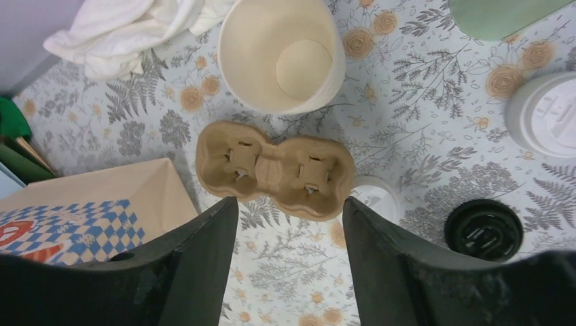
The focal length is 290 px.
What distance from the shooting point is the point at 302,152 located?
1.275 feet

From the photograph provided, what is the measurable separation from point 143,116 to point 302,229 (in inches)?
12.75

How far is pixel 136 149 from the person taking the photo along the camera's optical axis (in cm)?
50.7

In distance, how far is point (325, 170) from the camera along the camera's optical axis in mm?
403

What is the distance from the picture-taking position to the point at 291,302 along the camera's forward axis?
0.48 m

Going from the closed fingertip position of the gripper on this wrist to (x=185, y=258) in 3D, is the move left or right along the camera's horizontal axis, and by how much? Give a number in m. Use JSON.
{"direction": "left", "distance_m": 0.028}

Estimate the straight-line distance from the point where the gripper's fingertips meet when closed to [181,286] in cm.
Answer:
8.1

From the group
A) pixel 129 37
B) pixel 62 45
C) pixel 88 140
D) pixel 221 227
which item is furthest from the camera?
pixel 88 140

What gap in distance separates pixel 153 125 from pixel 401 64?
39.4cm

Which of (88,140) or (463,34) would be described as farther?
(88,140)

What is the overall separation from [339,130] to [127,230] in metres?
0.29

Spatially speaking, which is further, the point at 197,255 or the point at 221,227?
the point at 221,227

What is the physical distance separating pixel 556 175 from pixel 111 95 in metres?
0.66

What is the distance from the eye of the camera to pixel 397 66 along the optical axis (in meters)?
0.38

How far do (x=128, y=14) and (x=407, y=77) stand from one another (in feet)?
1.29

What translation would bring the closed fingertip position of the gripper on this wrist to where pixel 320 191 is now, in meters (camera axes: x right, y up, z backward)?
(0.042, -0.016, -0.259)

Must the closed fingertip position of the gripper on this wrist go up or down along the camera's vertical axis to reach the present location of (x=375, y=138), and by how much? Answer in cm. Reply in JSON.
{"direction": "up", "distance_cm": 5.7}

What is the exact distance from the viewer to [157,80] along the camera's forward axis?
0.47 meters

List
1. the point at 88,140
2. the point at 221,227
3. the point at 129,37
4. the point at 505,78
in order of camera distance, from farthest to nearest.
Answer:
the point at 88,140 > the point at 129,37 > the point at 505,78 > the point at 221,227

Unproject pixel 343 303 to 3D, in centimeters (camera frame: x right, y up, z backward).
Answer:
(8.1, -21.3, -45.3)

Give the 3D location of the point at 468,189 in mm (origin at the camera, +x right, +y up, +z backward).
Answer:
(231, -30, -379)

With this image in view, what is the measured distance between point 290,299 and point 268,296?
0.123 feet

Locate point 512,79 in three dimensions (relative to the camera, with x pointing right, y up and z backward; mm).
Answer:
(264, 103, -346)

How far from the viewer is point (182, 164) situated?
48.7cm

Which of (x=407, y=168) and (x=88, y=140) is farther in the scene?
(x=88, y=140)

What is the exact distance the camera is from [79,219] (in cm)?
31.8

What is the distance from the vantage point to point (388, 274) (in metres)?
0.08
